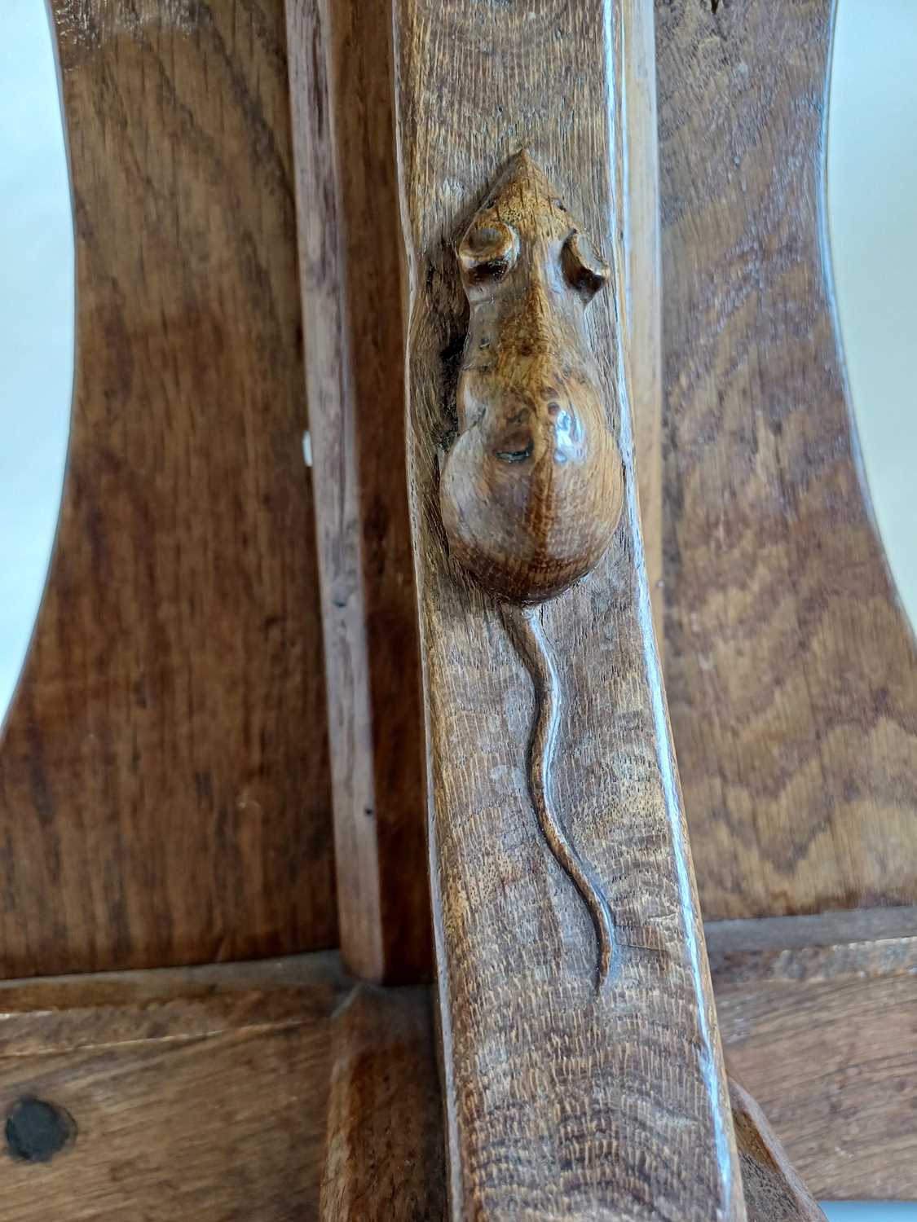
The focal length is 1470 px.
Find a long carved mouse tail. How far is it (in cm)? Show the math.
Pixel: (540, 769)
Edges: (518, 608), (599, 989)
Size in pixels = sqrt((599 - 518)^2 + (989 - 608)^2) = 390 px
Physical size: about 5.3 cm
Distance = focal length * physical size / size in pixels = 1470 * 5.3 / 390 = 20.0 cm
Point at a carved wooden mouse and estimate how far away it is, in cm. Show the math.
Pixel: (532, 451)
Edges: (513, 158), (599, 982)
Size in pixels = sqrt((599 - 513)^2 + (982 - 158)^2) = 828 px
Physical size: about 10.9 cm
Distance = focal length * physical size / size in pixels = 1470 * 10.9 / 828 = 19.4 cm
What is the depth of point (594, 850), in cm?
19.7
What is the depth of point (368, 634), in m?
0.260
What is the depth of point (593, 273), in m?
0.202
